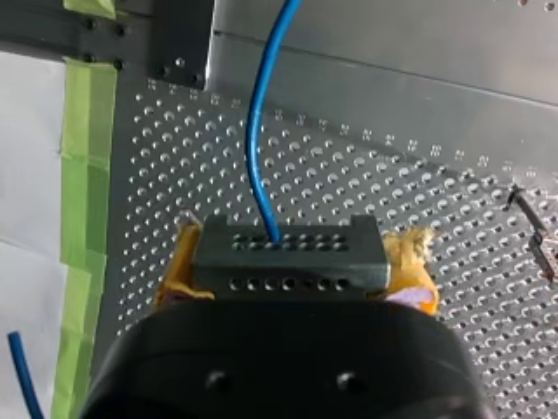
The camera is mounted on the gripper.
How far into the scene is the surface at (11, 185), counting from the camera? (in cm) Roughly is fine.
approx. 55 centimeters
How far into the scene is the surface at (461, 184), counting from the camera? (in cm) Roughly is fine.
approx. 45 centimeters
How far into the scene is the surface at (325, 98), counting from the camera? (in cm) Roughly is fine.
approx. 45 centimeters
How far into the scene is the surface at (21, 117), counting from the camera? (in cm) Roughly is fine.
approx. 52 centimeters
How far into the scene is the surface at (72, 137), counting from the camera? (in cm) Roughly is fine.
approx. 51 centimeters
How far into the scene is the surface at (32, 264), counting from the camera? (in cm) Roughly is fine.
approx. 58 centimeters
